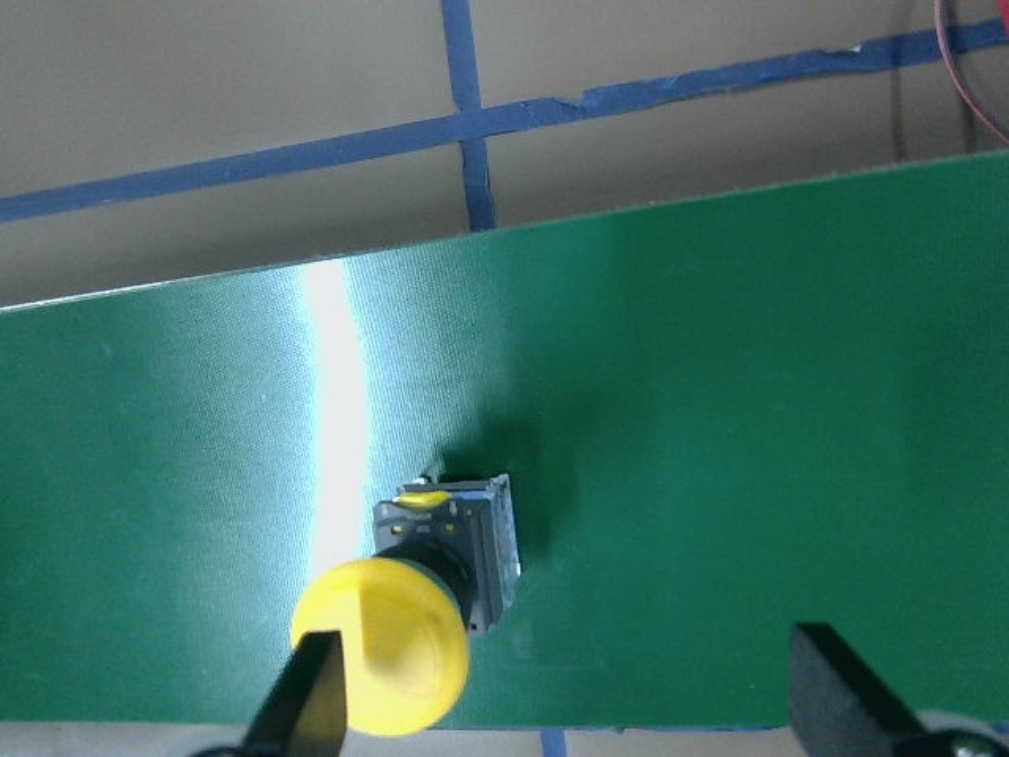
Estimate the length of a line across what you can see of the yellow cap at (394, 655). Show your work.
Physical size ≈ 4.0 cm
Edge pixels: (334, 569), (439, 718)
Size in pixels = √((439 − 334)² + (718 − 569)²) = 182 px
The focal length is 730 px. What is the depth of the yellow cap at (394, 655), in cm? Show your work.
Distance = focal length × physical size / size in pixels = 730 × 4.0 / 182 = 16.0 cm
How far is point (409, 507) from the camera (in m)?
0.192
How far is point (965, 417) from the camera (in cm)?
18.6
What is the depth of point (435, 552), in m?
0.184
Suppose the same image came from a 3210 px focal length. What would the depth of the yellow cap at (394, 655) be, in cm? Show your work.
Distance = focal length × physical size / size in pixels = 3210 × 4.0 / 182 = 70.5 cm
